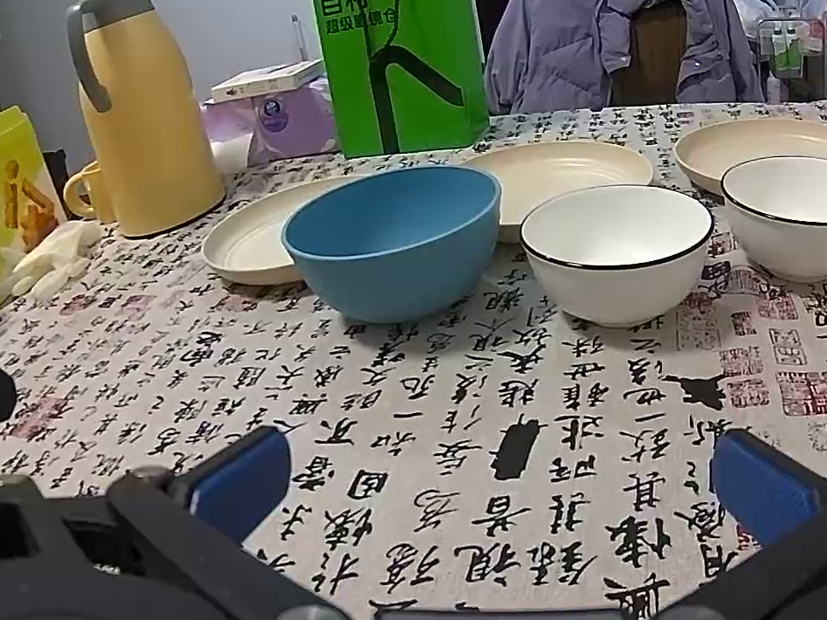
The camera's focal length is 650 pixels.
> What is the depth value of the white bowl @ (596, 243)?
42.4 centimetres.
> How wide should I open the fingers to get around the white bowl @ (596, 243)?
10.0 centimetres.
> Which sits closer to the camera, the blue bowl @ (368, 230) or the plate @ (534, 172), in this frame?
The blue bowl.
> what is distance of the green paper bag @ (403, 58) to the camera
72.5 centimetres.
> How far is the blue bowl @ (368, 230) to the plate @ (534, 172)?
20.4 centimetres.
